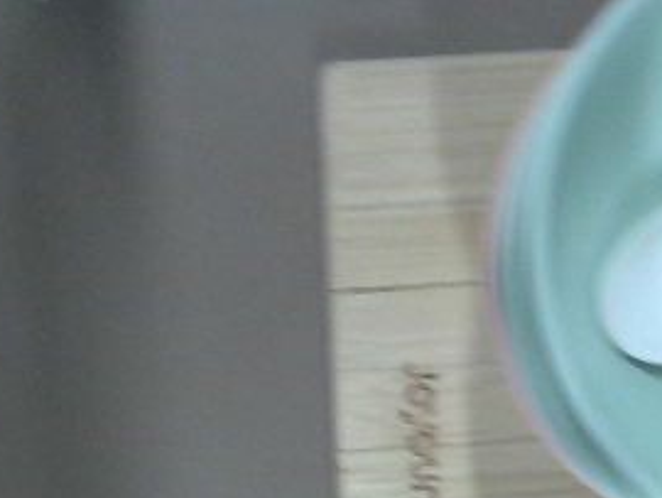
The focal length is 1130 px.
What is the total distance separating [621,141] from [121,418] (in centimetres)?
16.2

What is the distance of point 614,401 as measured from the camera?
0.245m

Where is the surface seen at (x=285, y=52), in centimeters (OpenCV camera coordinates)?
(-1.3, -5.6, 33.1)

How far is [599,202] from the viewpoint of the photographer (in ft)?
0.828

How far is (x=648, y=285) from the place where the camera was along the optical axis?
0.254 meters

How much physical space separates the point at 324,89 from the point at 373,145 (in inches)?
0.80

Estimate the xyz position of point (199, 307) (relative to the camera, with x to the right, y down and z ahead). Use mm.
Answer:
(-38, 17, 327)

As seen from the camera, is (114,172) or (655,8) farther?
(114,172)

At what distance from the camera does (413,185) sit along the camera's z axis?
0.314 meters

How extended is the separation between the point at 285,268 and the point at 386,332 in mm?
37

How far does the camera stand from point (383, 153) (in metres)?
0.314

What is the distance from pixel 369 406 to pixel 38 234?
10.6 centimetres

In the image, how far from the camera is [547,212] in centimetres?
21.3

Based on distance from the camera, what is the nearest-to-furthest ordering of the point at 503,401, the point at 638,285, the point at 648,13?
the point at 648,13 → the point at 638,285 → the point at 503,401

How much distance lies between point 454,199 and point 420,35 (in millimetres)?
52

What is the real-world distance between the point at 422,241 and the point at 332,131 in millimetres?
39

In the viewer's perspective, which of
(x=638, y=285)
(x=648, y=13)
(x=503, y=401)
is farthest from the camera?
(x=503, y=401)

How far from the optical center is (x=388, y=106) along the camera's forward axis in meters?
0.315

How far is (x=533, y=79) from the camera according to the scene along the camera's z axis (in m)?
0.318

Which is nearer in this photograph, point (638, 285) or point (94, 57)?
point (638, 285)

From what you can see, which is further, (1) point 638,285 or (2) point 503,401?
(2) point 503,401

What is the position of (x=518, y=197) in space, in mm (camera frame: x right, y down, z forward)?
(36, -10, 220)

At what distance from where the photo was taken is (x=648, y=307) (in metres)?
0.254
